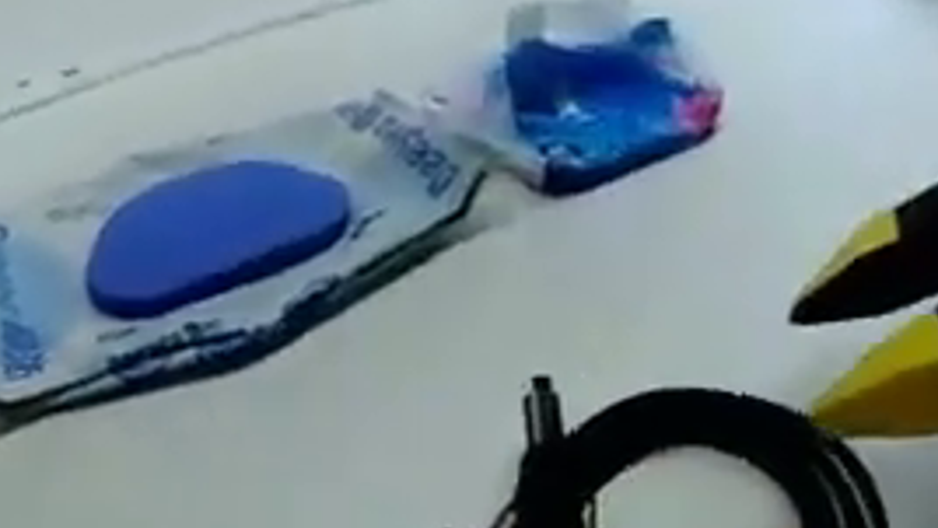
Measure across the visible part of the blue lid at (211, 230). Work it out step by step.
Actual span ≈ 11.2 cm
Edges: (84, 275), (345, 183)
Apparent span = √((345 − 84)² + (275 − 183)²) = 277 px
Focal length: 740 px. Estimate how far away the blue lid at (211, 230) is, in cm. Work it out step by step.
Depth = focal length × actual span ÷ apparent span = 740 × 11.2 ÷ 277 = 29.9 cm
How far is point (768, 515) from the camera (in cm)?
18.8
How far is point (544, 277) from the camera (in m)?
0.28
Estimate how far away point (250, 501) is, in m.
0.21
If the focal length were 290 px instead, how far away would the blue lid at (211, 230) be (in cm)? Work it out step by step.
Depth = focal length × actual span ÷ apparent span = 290 × 11.2 ÷ 277 = 11.7 cm
